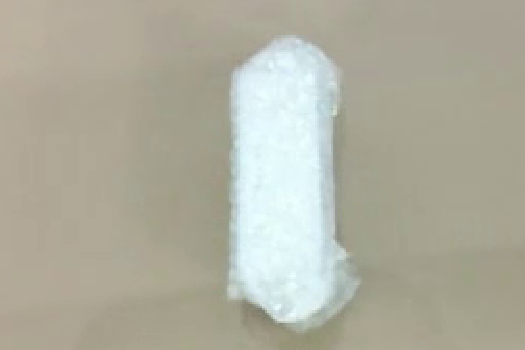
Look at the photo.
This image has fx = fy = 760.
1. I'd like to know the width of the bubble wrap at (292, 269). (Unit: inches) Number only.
2.3
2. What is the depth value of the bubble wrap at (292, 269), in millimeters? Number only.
410
